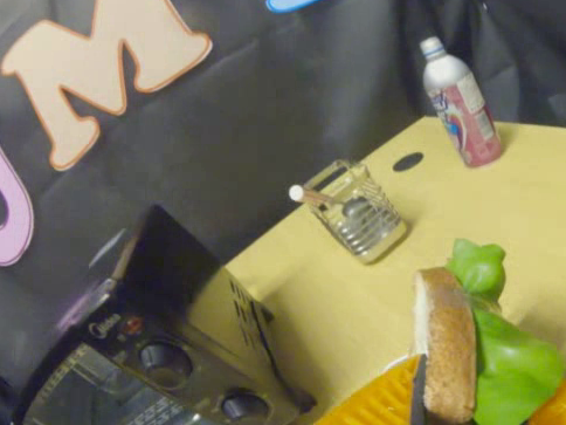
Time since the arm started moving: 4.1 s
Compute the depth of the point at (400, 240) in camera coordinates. 41.0 cm
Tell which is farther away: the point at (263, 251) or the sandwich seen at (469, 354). the point at (263, 251)
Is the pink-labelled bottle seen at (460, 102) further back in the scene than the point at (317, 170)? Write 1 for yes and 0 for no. 0
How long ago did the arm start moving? 4.1 seconds ago
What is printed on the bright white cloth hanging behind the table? The cloth is black, not white.
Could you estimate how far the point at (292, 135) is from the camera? 74.5 cm
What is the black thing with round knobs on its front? It is a small kitchen oven, such as a toaster oven.
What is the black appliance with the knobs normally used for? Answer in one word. Cooking
